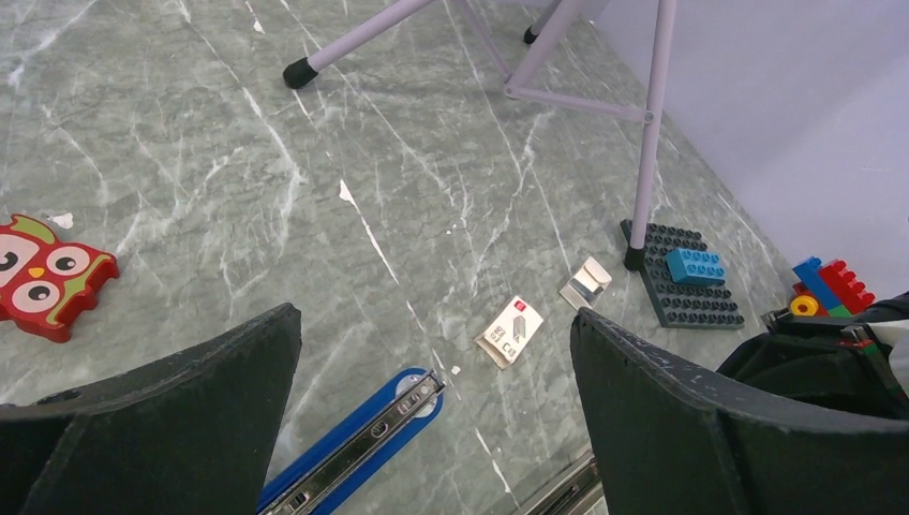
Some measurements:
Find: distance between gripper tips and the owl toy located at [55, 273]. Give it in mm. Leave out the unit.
218

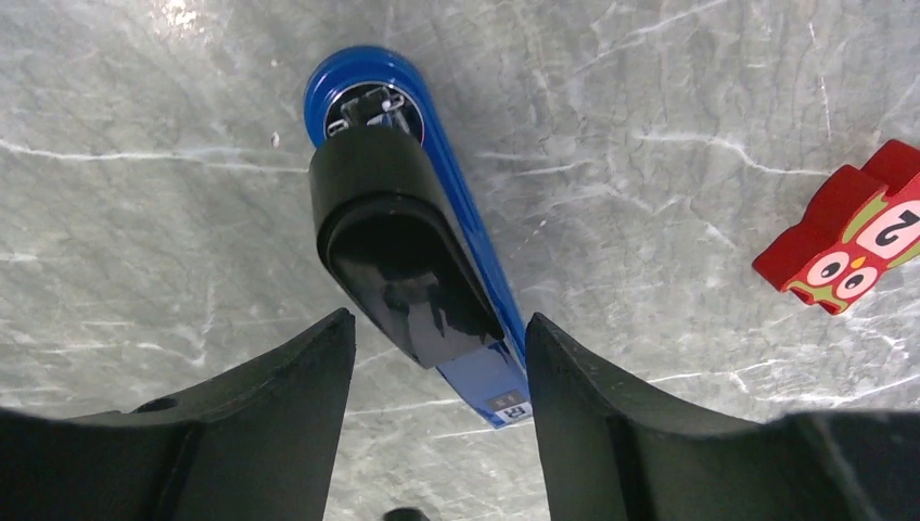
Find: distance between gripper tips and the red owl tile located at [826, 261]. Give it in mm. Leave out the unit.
165

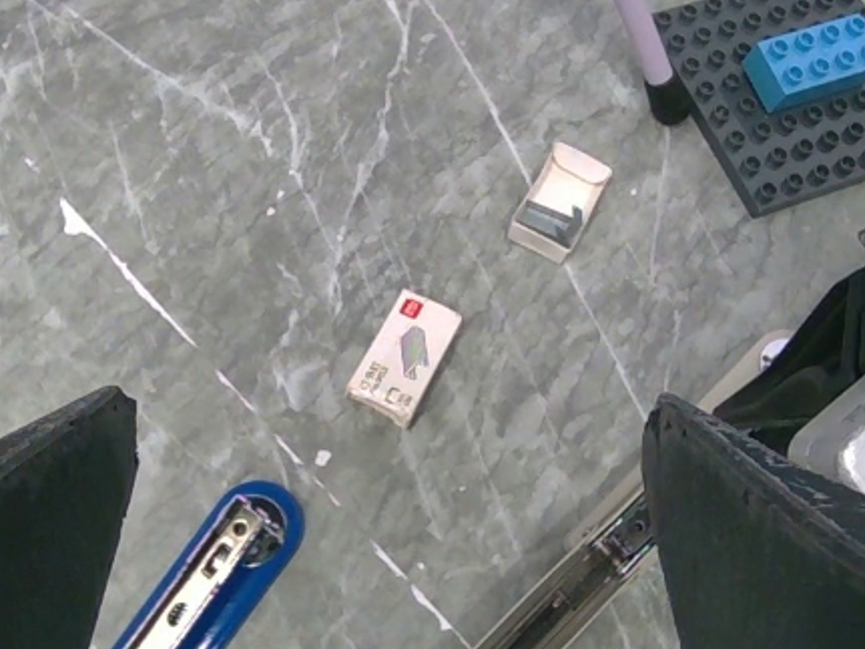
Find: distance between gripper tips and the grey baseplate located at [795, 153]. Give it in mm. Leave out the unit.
365

